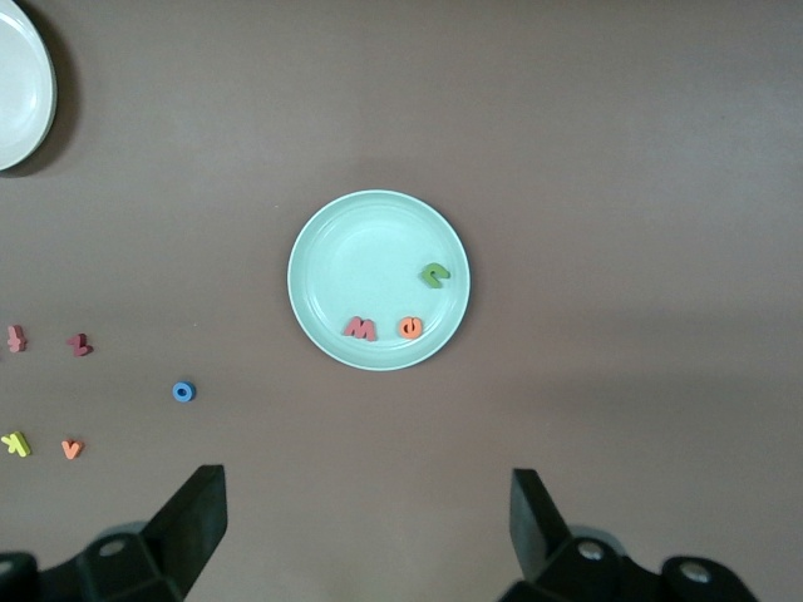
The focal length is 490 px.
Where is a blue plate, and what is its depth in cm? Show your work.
Pixel: (360, 256)
Edges: (287, 280), (469, 280)
Span in pixels = 469 - 287 = 182 px
True span ~ 19.8 cm
Depth = focal length * true span / span in pixels = 490 * 19.8 / 182 = 53.3 cm
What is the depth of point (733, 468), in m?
0.56
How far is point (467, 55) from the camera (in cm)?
49.6
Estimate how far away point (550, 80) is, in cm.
49.3
